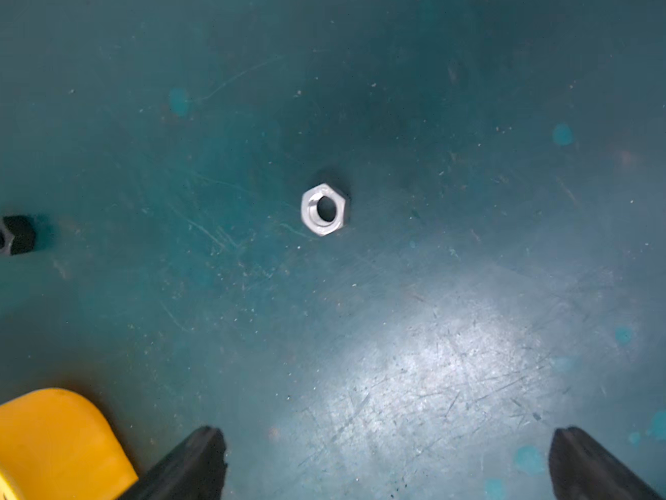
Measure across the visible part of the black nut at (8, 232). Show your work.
Physical size ≈ 2.4 cm
Opposite edges: (6, 216), (12, 255)
Size in the image = sqrt((12 - 6)^2 + (255 - 216)^2) = 39 px
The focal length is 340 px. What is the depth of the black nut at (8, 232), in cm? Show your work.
Distance = focal length * physical size / size in the image = 340 * 2.4 / 39 = 20.9 cm
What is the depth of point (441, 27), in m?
0.171
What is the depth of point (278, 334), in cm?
21.2
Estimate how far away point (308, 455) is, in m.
0.223
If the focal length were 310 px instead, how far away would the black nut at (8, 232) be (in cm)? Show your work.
Distance = focal length * physical size / size in the image = 310 * 2.4 / 39 = 19.1 cm
